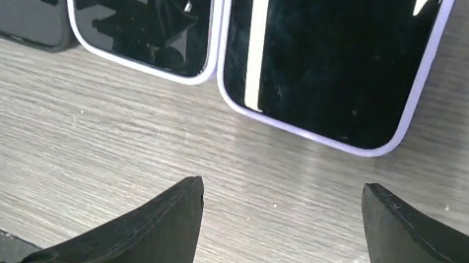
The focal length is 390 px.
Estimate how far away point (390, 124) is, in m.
0.134
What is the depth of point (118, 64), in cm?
18.2
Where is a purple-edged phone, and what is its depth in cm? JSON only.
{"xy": [336, 17], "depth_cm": 12.5}
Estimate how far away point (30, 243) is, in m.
0.281
